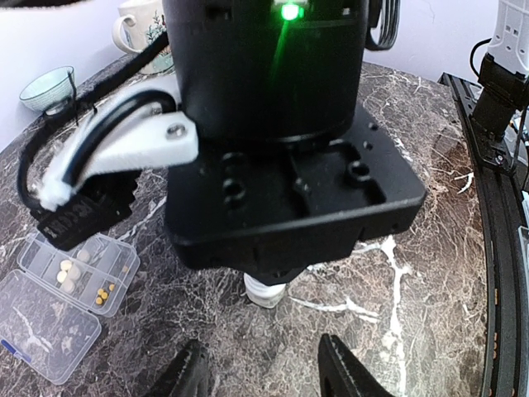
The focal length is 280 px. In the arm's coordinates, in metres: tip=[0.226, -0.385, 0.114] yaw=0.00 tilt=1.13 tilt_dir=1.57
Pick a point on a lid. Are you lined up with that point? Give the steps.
Lid: pixel (46, 331)
Going straight down, the gripper lands at: (264, 375)
Offset right in the image ≈ -0.189 m
Offset up in the image ≈ 0.014 m
Image right, in the arm's axes = (cos(yaw), sin(yaw)) = (cos(0.00), sin(0.00)) = (1.000, 0.000)
Image up, in the arm's axes = (-sin(yaw), cos(yaw)) = (0.000, 1.000)
Move = offset right × image right + offset up × image up = -0.189 × (1.000, 0.000) + 0.014 × (0.000, 1.000) = (-0.189, 0.014) m
Goal = tip + move = (0.226, -0.385) + (-0.189, 0.014) = (0.037, -0.371) m
Length of the move = √((-0.189)² + 0.014²) = 0.190 m
Lined up (within 0.02 m)? 0.190 ≥ 0.02, so no
